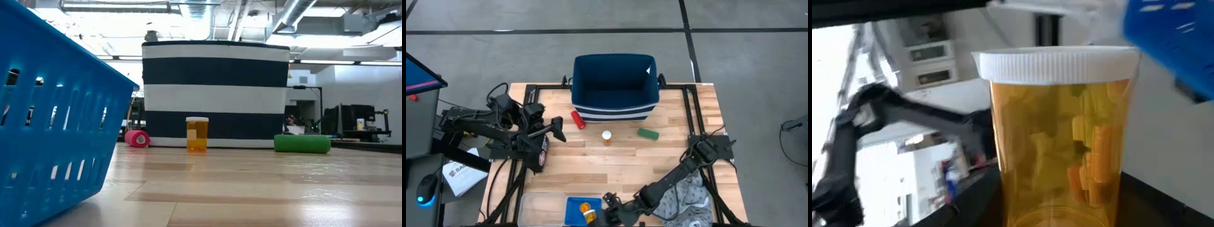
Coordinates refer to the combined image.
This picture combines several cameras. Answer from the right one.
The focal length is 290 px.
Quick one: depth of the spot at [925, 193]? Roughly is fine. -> 3980 millimeters
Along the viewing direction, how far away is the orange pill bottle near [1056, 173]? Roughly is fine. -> 82 millimeters
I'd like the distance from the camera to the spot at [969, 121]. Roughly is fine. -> 533 millimeters
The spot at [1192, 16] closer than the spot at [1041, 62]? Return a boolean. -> False
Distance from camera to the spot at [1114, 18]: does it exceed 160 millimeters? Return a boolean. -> True
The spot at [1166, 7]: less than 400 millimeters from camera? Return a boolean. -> True
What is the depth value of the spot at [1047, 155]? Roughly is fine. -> 81 millimeters
